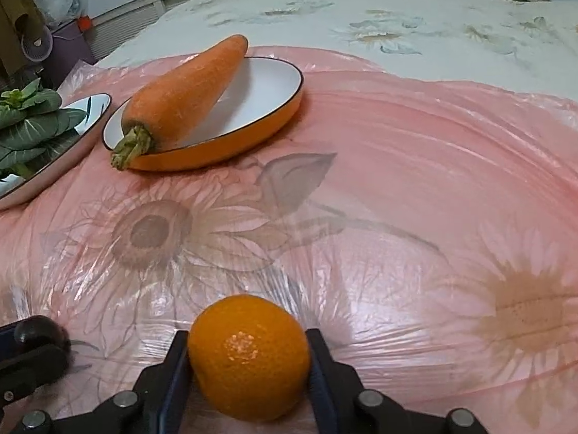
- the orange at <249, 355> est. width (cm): 4
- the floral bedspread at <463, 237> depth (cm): 12
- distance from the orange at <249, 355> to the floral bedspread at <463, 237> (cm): 11
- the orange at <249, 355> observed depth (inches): 3
